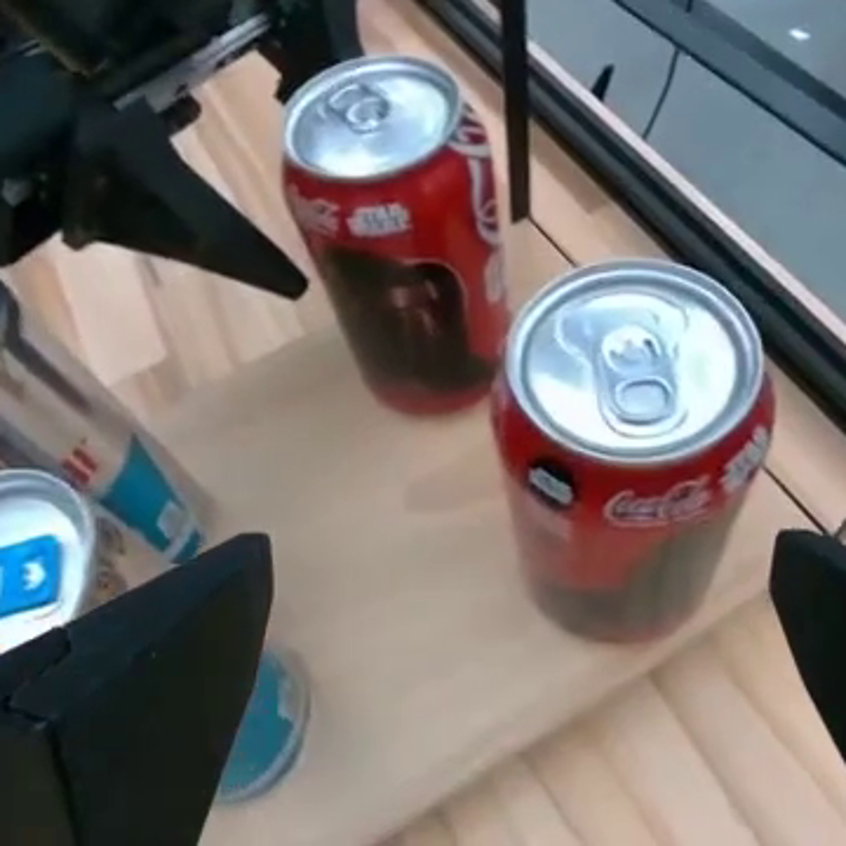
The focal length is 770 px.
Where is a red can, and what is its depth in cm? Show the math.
Location: (635, 391)
Endpoints: (506, 476), (772, 420)
Apparent size = √((772 − 506)² + (476 − 420)²) = 272 px
True size ≈ 6.0 cm
Depth = focal length × true size ÷ apparent size = 770 × 6.0 ÷ 272 = 17.0 cm
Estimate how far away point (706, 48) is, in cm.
19.9
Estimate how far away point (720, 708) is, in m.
0.281
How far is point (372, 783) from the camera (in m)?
0.246
